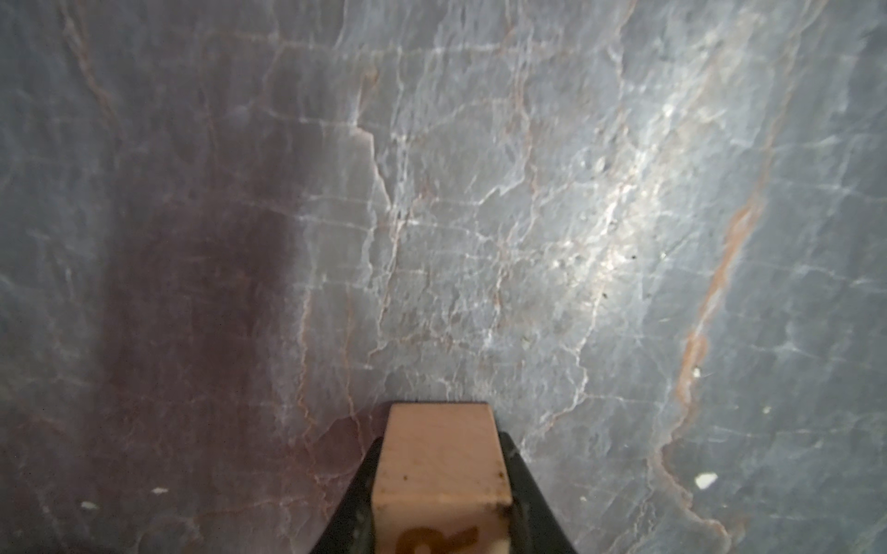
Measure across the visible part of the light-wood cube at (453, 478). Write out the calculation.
True span: about 3.0 cm
Endpoints: (375, 478), (507, 478)
Span in pixels = 507 - 375 = 132 px
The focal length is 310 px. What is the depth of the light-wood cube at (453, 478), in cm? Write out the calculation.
Distance = focal length * true span / span in pixels = 310 * 3.0 / 132 = 7.0 cm
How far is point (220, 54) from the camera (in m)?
0.072
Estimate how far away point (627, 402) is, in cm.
9.3
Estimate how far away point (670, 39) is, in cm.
6.8
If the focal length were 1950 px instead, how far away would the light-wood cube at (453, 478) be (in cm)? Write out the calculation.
Distance = focal length * true span / span in pixels = 1950 * 3.0 / 132 = 44.3 cm
